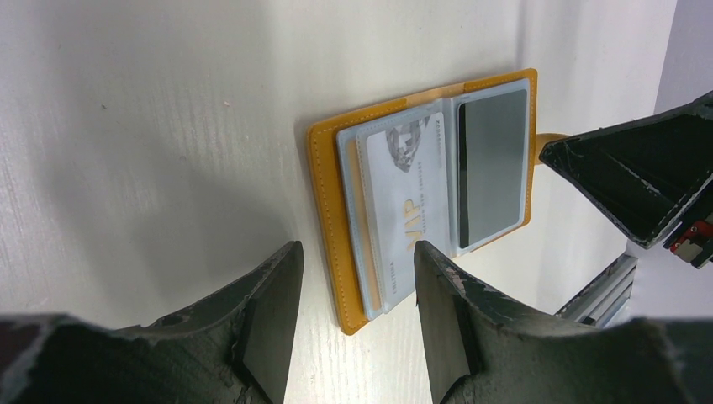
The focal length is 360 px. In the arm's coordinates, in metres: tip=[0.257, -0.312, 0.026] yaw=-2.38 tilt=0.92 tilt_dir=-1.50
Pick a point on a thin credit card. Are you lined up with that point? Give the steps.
Thin credit card: at (407, 185)
Going straight down, the gripper lands at: (338, 240)
Error right in the image ~ 0.036 m
Error up in the image ~ 0.021 m
Image right, in the arm's axes = (cos(yaw), sin(yaw)) = (cos(-2.38), sin(-2.38)) = (-0.724, -0.690)
Image up, in the arm's axes = (-sin(yaw), cos(yaw)) = (0.690, -0.724)
Move = error right * image right + error up * image up = 0.036 * (-0.724, -0.690) + 0.021 * (0.690, -0.724) = (-0.012, -0.040) m
New position = tip + move = (0.257, -0.312) + (-0.012, -0.040) = (0.245, -0.352) m
Distance to move = sqrt((-0.012)**2 + (-0.040)**2) = 0.042 m
Lined up (within 0.02 m)? 0.042 >= 0.02, so no
